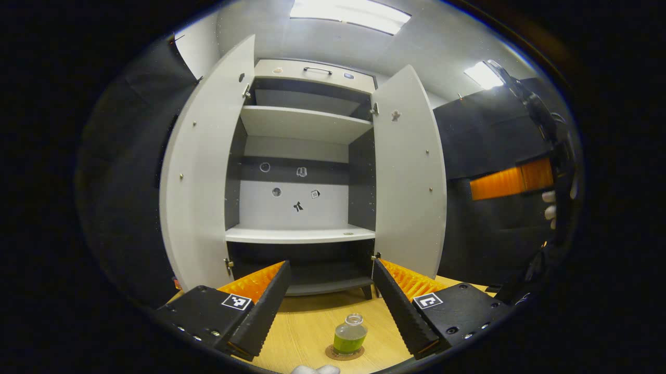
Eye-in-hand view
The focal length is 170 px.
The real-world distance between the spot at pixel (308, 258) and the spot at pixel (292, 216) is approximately 0.219 meters.
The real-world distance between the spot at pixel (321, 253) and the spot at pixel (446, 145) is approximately 1.152 meters.
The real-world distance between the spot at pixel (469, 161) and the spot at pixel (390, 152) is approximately 0.809 meters.
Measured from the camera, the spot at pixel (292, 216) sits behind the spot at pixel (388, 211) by 0.205 meters.
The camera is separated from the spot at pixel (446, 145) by 0.971 meters.
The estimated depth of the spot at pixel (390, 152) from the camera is 0.456 meters.
